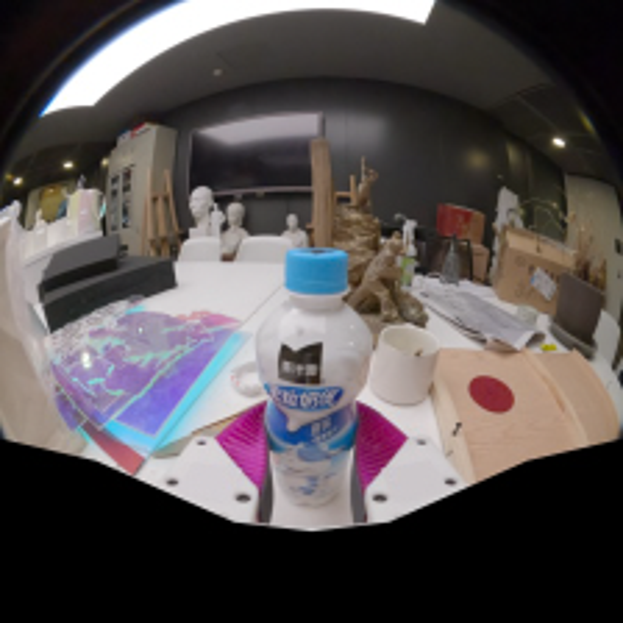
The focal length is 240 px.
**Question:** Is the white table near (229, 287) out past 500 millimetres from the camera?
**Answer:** yes

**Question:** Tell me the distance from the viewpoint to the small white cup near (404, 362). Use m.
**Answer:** ~0.264 metres

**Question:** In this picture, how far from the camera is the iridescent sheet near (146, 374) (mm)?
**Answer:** ~261 millimetres

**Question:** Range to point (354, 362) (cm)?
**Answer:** ~9.2 centimetres

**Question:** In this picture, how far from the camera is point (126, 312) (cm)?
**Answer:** ~45.8 centimetres

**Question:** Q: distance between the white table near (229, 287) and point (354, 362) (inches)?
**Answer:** ~28.0 inches

